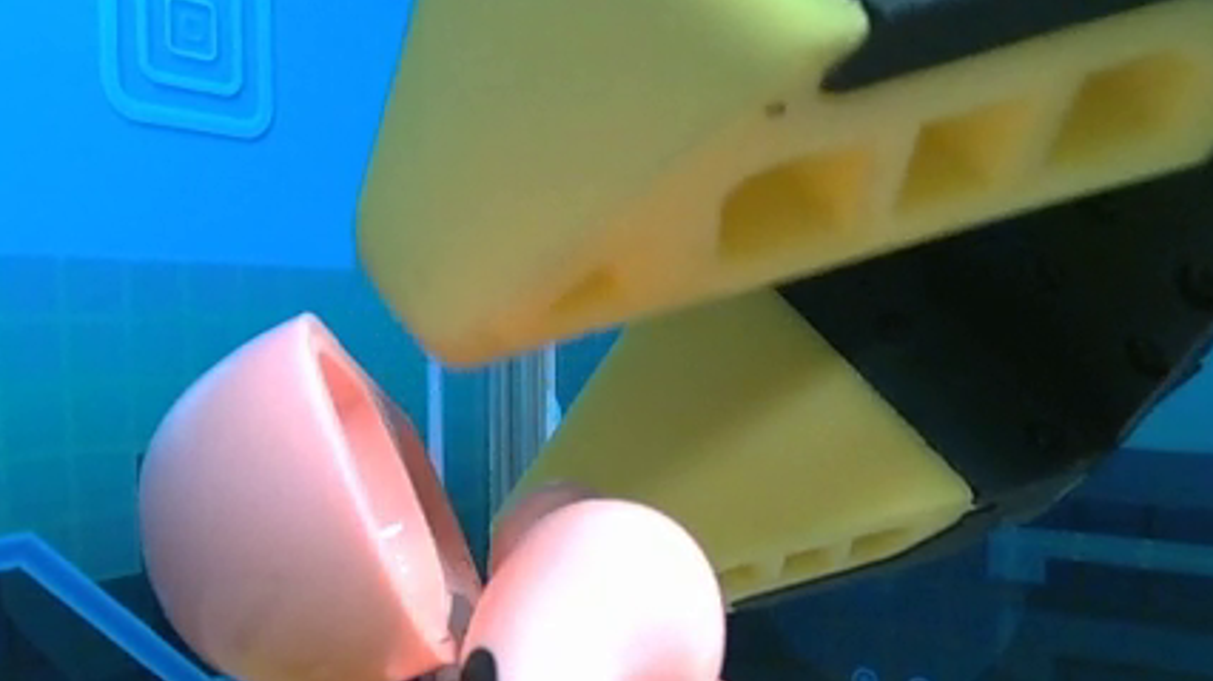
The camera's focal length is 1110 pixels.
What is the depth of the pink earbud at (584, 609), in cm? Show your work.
Physical size ≈ 1.5 cm
Endpoints: (476, 609), (721, 609)
Size in pixels = 721 − 476 = 245 px
Depth = focal length × physical size / size in pixels = 1110 × 1.5 / 245 = 6.8 cm
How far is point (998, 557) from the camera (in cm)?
67.8
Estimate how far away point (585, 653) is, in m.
0.060
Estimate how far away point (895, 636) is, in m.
0.720
